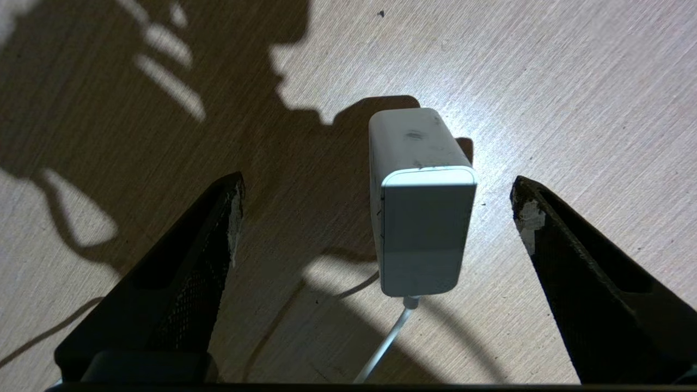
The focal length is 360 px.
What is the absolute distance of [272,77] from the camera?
0.15 m

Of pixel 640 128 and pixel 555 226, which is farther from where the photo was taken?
pixel 640 128

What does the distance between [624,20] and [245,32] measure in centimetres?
15.4

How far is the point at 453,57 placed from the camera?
0.14 m

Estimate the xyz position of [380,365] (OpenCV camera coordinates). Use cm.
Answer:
(1.7, 8.9, 19.2)

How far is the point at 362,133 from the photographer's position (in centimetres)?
15.6

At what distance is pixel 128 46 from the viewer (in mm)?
145

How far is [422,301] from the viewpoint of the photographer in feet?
0.59

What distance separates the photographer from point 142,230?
0.561 ft

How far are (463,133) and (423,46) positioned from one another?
0.132 feet

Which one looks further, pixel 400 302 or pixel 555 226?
pixel 400 302

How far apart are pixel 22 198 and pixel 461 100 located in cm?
21.0

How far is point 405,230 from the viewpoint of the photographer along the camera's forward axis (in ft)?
0.37

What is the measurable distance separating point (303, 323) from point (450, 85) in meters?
0.14

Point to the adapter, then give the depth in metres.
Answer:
(419, 218), 0.110 metres

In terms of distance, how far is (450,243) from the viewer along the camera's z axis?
115mm

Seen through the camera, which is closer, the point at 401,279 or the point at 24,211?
the point at 401,279

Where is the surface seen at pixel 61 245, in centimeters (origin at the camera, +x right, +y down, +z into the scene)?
(-14.4, 2.2, 17.5)
